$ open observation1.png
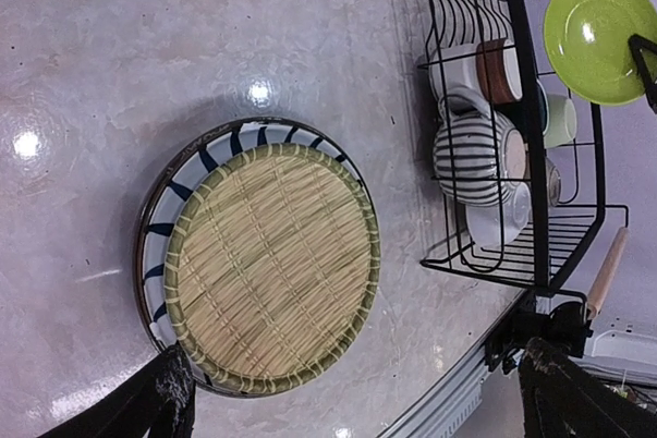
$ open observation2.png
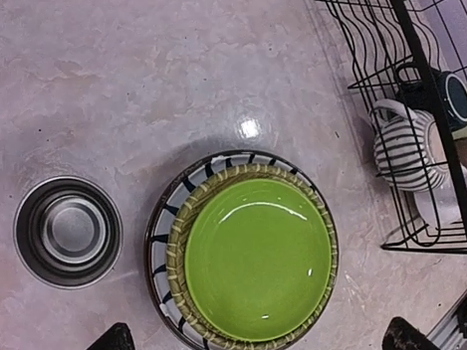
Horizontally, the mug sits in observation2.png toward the right.
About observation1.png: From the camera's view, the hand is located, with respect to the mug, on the left.
